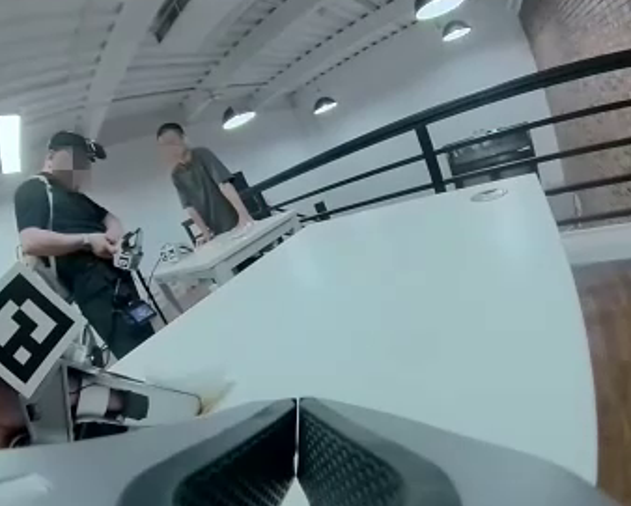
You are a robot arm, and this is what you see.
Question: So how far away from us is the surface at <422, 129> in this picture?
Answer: ~1387 mm

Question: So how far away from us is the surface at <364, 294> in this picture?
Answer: ~322 mm

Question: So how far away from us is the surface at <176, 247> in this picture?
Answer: ~1474 mm

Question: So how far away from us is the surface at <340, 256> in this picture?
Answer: ~474 mm

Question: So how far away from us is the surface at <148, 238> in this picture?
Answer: ~3703 mm

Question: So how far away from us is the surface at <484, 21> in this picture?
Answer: ~3836 mm

